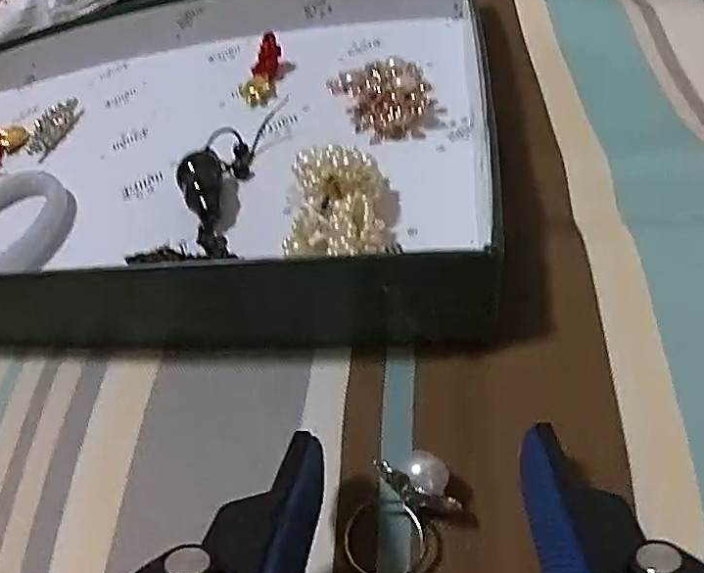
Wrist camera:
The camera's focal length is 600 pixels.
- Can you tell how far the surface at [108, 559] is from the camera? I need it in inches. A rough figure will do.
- 5 in
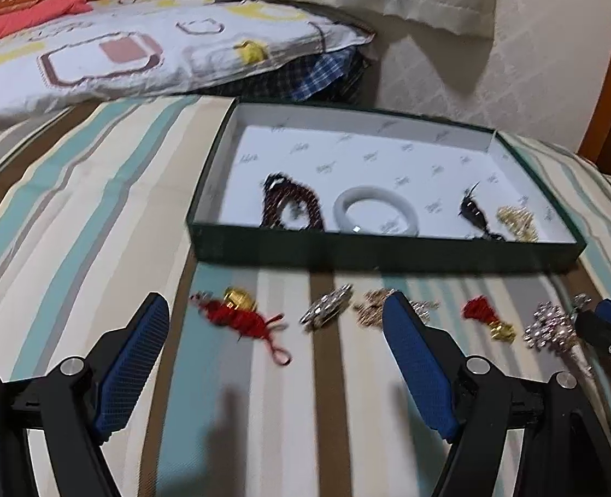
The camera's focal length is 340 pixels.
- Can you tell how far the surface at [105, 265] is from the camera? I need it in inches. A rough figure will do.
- 8 in
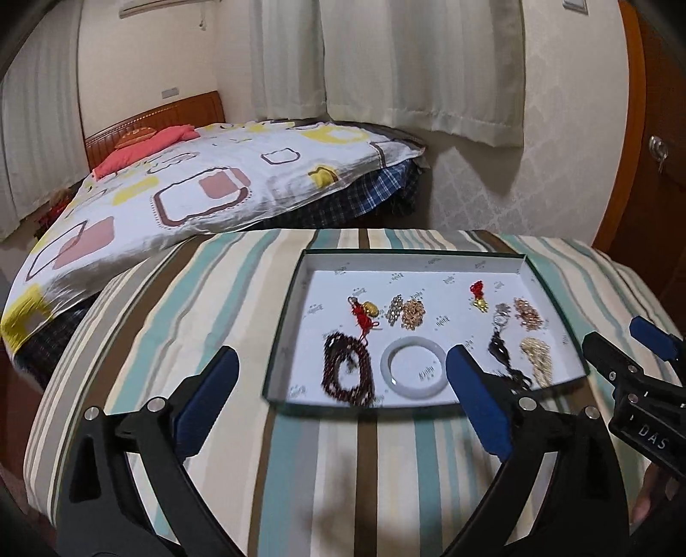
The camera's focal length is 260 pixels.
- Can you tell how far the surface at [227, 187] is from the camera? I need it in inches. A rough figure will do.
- 24 in
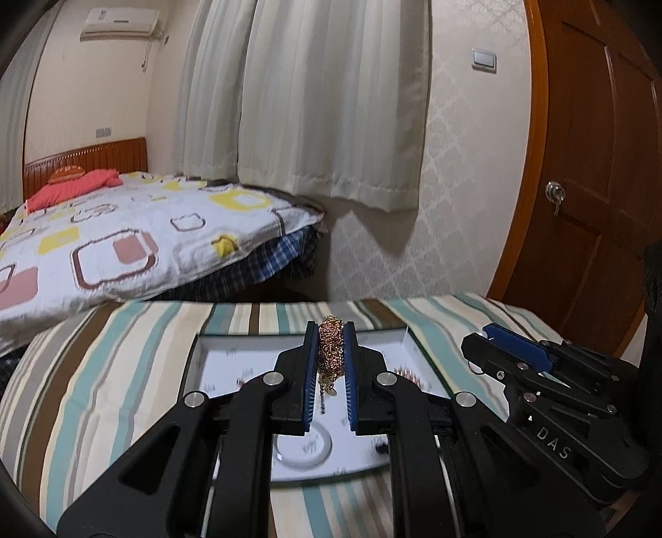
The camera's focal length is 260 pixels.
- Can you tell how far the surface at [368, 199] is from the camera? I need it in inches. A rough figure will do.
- 33 in
